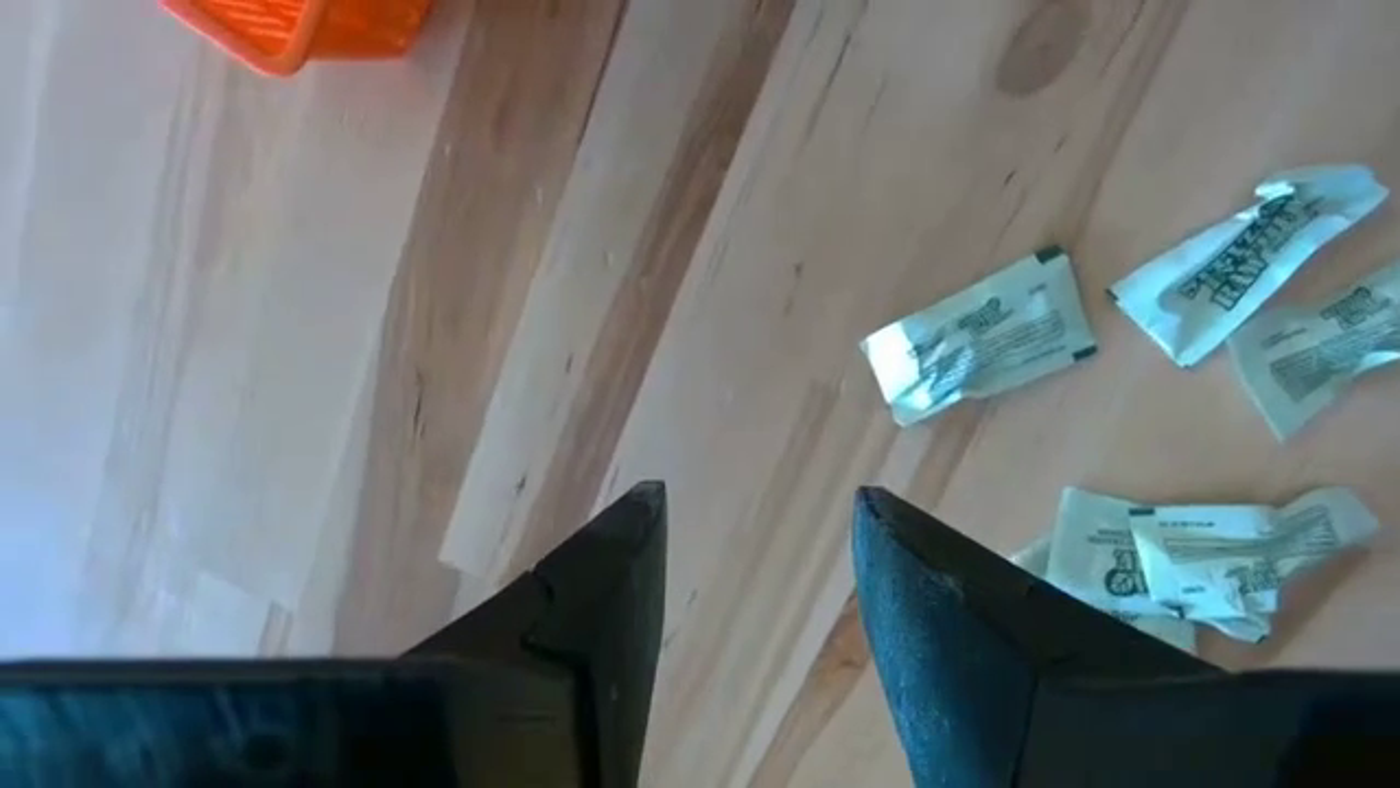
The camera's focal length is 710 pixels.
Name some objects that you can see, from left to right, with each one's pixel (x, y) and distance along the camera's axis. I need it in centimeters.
1. white packet: [1022, 322]; 19.9 cm
2. white packet: [1094, 559]; 20.9 cm
3. white packet: [1193, 296]; 19.1 cm
4. white packet: [1208, 563]; 19.7 cm
5. white packet: [1293, 362]; 19.1 cm

